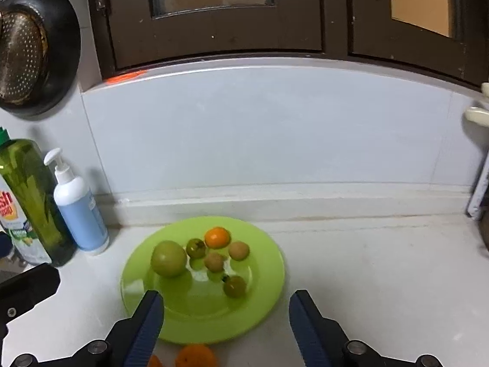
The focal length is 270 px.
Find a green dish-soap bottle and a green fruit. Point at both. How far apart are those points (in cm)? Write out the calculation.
Green dish-soap bottle: pixel (18, 184), depth ≈ 29.6 cm
Green fruit: pixel (168, 262), depth ≈ 34.1 cm
Gap in the image plane ≈ 24.6 cm
Depth gap = 34.1 - 29.6 = 4.5 cm
Distance = √(gap in the image plane² + depth gap²) = √(24.6² + 4.5²) = 25.0 cm
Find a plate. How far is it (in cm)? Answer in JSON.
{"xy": [199, 313], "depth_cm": 31.4}
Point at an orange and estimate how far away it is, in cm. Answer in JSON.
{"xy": [196, 362], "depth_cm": 23.5}
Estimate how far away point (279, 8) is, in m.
0.299
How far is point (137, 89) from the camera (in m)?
0.330
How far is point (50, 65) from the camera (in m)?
0.261
